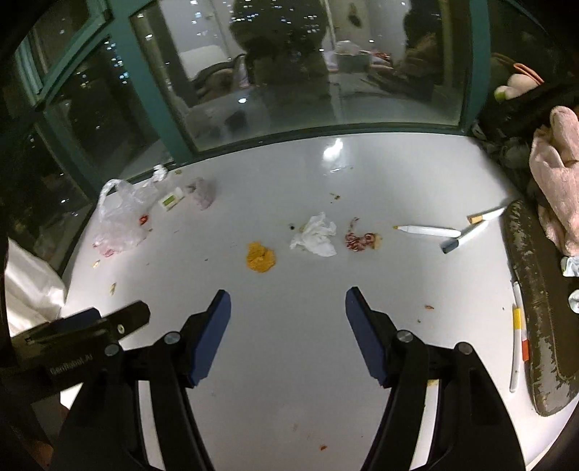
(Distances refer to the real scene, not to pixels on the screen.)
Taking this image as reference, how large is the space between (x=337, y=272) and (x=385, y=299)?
0.249 feet

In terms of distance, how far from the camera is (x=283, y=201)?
1.313 feet

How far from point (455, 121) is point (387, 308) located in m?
0.568

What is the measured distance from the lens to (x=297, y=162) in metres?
0.462

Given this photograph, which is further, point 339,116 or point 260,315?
point 339,116

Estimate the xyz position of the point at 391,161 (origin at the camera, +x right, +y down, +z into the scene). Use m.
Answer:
(0.219, -0.164, 0.406)

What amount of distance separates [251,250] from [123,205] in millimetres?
358

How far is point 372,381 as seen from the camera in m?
0.201

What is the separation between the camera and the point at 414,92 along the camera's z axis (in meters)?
0.387

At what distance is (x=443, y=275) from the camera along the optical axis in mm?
251

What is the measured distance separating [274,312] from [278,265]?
72 mm

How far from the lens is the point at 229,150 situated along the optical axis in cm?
55.6

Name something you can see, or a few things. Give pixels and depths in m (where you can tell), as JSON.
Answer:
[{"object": "clear plastic bag", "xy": [119, 221]}, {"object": "dark worn board", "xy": [536, 319]}, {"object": "green-framed window", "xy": [290, 91]}, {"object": "crumpled white tissue", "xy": [317, 236], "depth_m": 0.324}, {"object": "white table", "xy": [362, 181], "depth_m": 0.388}, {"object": "small green-and-white packet", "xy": [171, 199], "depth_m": 0.461}]

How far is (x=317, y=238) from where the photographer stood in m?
0.322

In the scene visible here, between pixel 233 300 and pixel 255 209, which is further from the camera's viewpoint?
pixel 255 209

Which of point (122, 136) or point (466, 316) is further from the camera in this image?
point (122, 136)

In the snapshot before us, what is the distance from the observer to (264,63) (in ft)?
1.225

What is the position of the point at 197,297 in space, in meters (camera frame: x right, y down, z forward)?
(-0.140, 0.091, 0.319)
